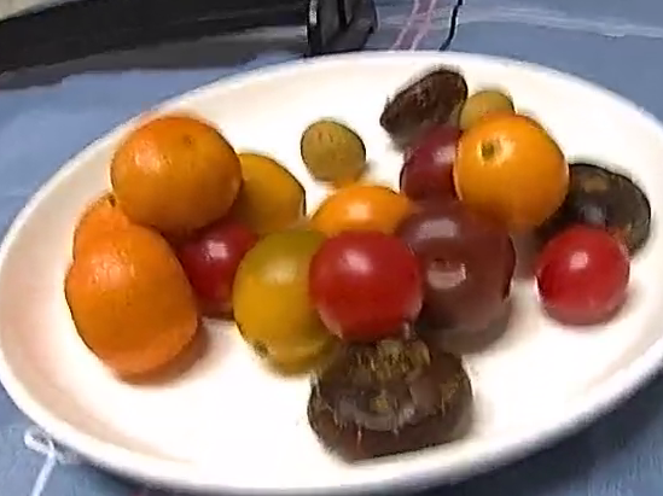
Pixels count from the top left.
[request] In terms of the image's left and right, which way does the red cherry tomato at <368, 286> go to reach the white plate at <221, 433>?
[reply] left
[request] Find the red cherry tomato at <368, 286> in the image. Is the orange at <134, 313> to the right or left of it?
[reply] left
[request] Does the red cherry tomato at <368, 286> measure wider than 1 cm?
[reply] Yes
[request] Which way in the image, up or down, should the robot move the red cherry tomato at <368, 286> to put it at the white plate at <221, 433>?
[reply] down
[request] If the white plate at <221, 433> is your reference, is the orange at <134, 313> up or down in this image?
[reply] up
